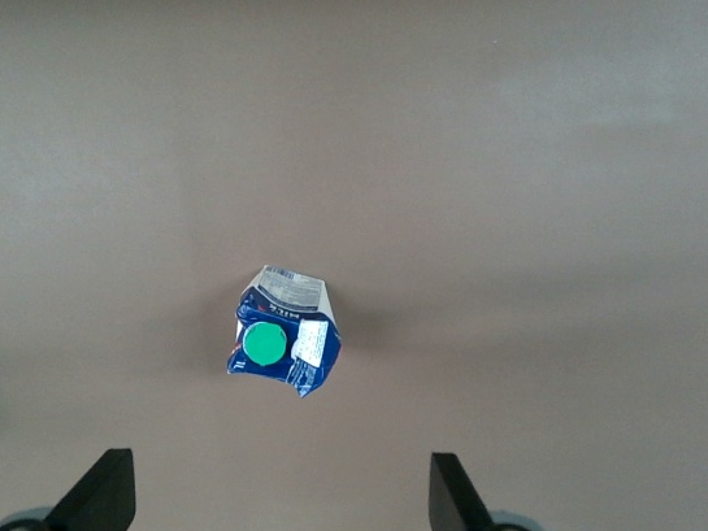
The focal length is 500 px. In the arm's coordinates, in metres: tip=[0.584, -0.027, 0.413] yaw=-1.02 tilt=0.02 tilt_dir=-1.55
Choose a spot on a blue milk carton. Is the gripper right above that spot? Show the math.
Blue milk carton: at (286, 329)
Going straight down, the gripper lands at: (298, 323)
Error right in the picture ≈ -0.010 m
Error up in the picture ≈ -0.005 m
Picture right, in the arm's axes = (cos(yaw), sin(yaw)) = (cos(-1.02), sin(-1.02)) = (0.523, -0.852)
Picture up, in the arm's axes = (-sin(yaw), cos(yaw)) = (0.852, 0.523)
Move = error right · picture right + error up · picture up = -0.010 · (0.523, -0.852) + (-0.005) · (0.852, 0.523) = (-0.009, 0.006) m
Target = tip + move = (0.584, -0.027) + (-0.009, 0.006) = (0.575, -0.021) m
Length of the move = √((-0.009)² + 0.006²) = 0.011 m
Lined up (within 0.02 m)? 0.011 < 0.02, so yes
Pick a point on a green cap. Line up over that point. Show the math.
Green cap: at (263, 342)
Going straight down, the gripper lands at: (298, 323)
Error right in the picture ≈ -0.028 m
Error up in the picture ≈ -0.015 m
Picture right, in the arm's axes = (cos(yaw), sin(yaw)) = (cos(-1.02), sin(-1.02)) = (0.523, -0.852)
Picture up, in the arm's axes = (-sin(yaw), cos(yaw)) = (0.852, 0.523)
Move = error right · picture right + error up · picture up = -0.028 · (0.523, -0.852) + (-0.015) · (0.852, 0.523) = (-0.027, 0.016) m
Target = tip + move = (0.584, -0.027) + (-0.027, 0.016) = (0.557, -0.011) m
Length of the move = √((-0.027)² + 0.016²) = 0.031 m
Lined up to begin with (within 0.02 m)? 0.031 ≥ 0.02, so no
